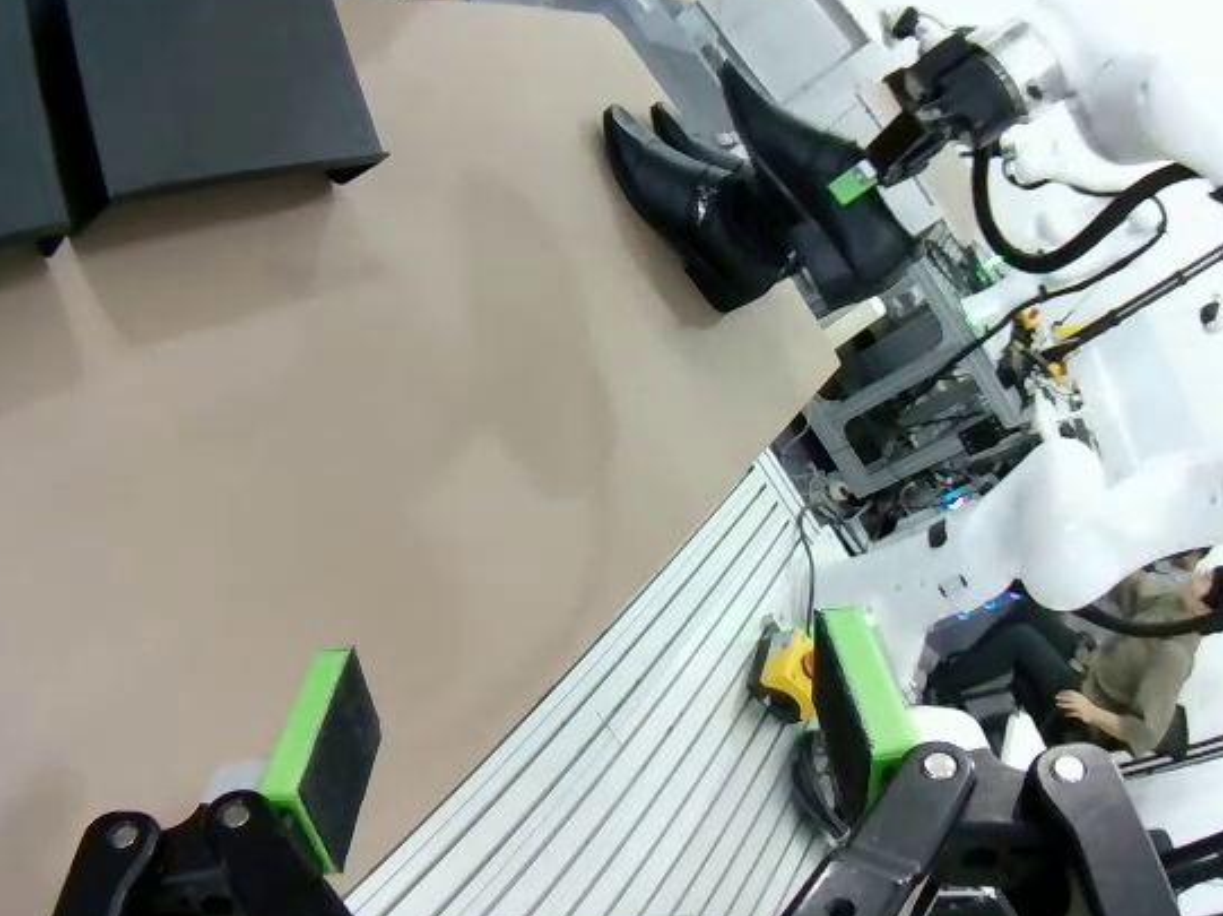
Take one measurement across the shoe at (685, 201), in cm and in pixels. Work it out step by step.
Actual size ≈ 10.0 cm
Opposite edges: (654, 227), (725, 170)
Size in the image = √((725 − 654)² + (227 − 170)²) = 91 px
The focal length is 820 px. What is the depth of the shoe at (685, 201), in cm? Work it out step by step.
Depth = focal length × actual size / size in the image = 820 × 10.0 / 91 = 90.1 cm
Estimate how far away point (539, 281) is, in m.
0.702
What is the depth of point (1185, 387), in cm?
248.6
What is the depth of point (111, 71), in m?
0.383
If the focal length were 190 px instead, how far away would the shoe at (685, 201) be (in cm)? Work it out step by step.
Depth = focal length × actual size / size in the image = 190 × 10.0 / 91 = 20.9 cm
